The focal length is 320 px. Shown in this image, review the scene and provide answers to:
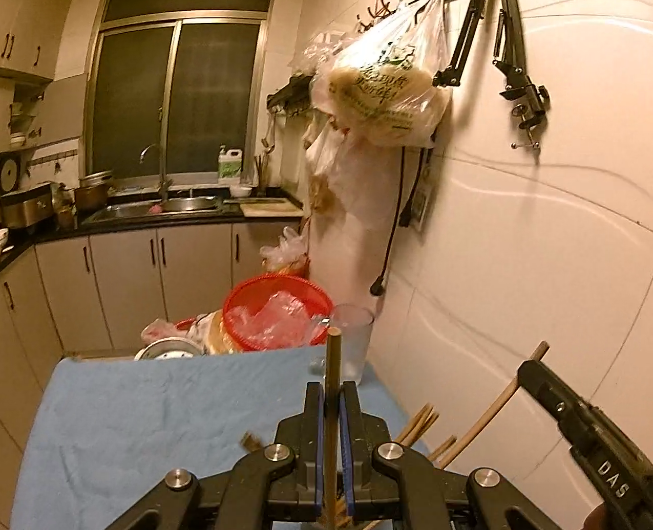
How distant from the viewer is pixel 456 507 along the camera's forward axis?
0.180ft

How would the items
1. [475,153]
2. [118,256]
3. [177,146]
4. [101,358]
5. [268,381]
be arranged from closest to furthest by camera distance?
[475,153]
[268,381]
[118,256]
[101,358]
[177,146]

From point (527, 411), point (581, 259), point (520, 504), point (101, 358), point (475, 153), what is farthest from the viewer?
point (101, 358)

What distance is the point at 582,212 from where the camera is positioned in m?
0.31

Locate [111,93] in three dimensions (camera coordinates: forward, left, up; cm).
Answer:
(143.6, 134.0, 115.7)

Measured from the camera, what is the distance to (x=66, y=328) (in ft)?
4.23

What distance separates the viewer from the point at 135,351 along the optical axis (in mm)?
1491

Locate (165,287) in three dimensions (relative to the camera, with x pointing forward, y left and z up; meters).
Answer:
(1.433, 0.810, -0.093)

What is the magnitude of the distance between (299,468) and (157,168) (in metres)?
2.12

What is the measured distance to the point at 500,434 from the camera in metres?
0.42

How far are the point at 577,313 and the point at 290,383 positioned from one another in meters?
0.51

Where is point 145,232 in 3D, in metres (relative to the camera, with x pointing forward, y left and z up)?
(1.300, 0.845, 0.179)

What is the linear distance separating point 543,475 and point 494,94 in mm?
624

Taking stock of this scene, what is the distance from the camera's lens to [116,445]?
0.35 metres

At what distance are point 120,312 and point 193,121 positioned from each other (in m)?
1.24

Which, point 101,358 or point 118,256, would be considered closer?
point 118,256

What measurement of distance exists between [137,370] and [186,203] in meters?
1.22

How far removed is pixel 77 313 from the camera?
128.9 centimetres

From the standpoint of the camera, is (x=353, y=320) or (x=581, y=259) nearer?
(x=581, y=259)

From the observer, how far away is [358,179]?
2.345 ft

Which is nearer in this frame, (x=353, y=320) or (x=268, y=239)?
(x=353, y=320)

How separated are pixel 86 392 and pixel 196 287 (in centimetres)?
107.8

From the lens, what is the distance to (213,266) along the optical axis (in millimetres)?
1481
